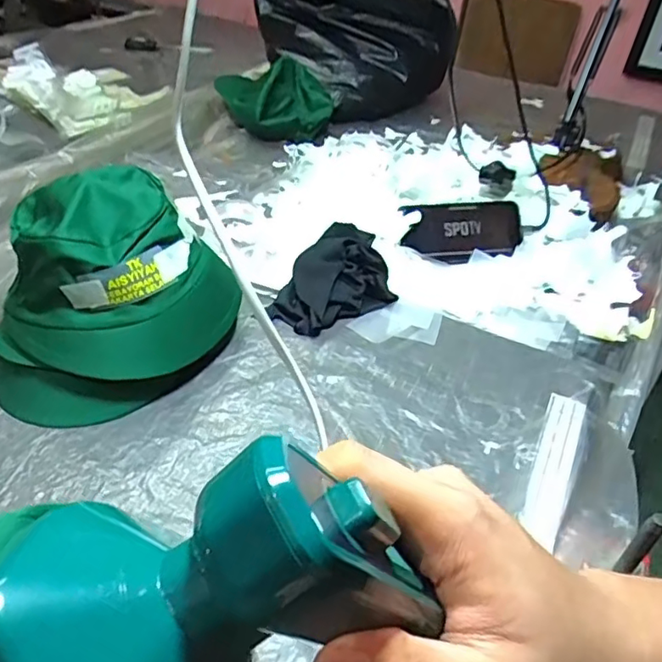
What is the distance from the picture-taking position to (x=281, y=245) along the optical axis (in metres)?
0.73

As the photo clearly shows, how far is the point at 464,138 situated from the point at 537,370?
63.6 cm

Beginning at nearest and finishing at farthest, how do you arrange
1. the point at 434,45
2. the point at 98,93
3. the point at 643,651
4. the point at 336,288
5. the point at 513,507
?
the point at 643,651 < the point at 513,507 < the point at 336,288 < the point at 98,93 < the point at 434,45

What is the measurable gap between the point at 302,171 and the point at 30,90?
1.892 ft

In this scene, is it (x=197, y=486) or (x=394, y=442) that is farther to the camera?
(x=394, y=442)

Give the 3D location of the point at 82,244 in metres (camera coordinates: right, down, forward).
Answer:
(-0.193, -0.068, 0.446)

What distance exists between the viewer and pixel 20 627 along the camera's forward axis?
123 mm

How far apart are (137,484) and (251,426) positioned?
0.10 meters

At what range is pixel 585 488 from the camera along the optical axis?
1.558ft

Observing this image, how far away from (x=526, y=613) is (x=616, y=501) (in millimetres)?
353

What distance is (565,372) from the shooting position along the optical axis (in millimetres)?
585

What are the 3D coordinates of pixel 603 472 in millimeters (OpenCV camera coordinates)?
(236, 123, 498)

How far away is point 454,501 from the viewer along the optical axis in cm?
19.3

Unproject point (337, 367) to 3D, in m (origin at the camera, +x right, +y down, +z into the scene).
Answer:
(0.006, 0.036, 0.563)

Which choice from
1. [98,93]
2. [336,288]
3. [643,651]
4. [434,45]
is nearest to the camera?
[643,651]

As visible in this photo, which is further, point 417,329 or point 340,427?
point 417,329

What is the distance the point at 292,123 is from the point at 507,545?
886mm

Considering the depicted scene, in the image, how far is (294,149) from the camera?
0.90m

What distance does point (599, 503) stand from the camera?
0.48 m

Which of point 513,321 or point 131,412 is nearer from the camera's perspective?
point 131,412

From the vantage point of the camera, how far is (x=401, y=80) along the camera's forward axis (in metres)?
1.11

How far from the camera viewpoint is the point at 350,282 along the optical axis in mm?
616

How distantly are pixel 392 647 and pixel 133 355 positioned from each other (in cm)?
38.1
